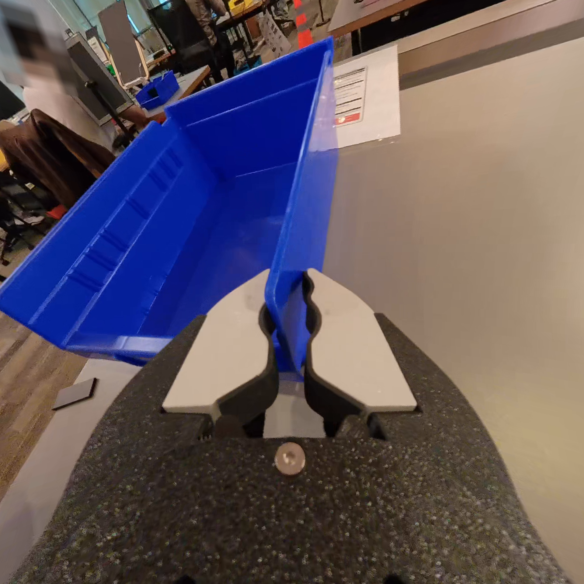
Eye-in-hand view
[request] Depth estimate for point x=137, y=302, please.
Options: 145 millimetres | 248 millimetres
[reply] 248 millimetres
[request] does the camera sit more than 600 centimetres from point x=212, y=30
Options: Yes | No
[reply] No
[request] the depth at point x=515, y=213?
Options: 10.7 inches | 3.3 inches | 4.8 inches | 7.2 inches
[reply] 7.2 inches
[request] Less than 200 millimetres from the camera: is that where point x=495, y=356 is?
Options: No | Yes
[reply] Yes
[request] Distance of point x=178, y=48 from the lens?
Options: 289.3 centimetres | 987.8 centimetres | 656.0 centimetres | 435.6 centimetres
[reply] 289.3 centimetres
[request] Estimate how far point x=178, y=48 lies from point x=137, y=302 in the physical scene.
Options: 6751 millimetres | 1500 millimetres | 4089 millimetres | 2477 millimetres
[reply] 4089 millimetres
